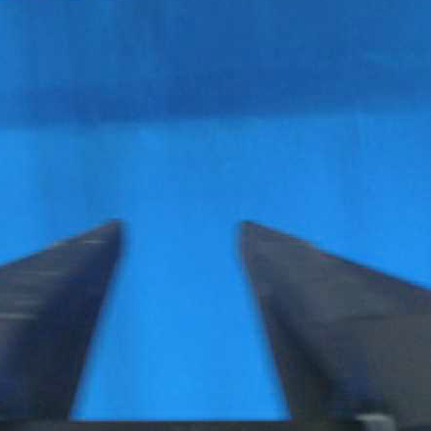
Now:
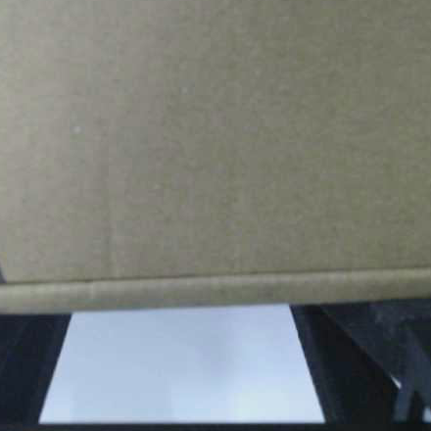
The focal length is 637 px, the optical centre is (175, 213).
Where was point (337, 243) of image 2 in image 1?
out of view
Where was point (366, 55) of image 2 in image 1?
out of view
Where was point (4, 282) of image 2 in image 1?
out of view
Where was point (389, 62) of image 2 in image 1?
out of view
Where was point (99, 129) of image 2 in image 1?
out of view
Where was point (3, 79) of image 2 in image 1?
out of view
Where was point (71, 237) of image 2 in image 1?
out of view
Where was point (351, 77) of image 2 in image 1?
out of view
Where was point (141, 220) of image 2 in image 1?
out of view
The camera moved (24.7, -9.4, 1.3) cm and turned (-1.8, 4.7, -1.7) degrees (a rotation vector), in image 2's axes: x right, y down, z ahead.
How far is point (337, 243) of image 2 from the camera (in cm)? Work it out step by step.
Same point in image 1: out of view, so can't triangulate
Depth by eye ≈ 9.1 cm
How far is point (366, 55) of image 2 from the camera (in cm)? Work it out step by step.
Same point in image 1: out of view, so can't triangulate
Depth by eye ≈ 7.9 cm
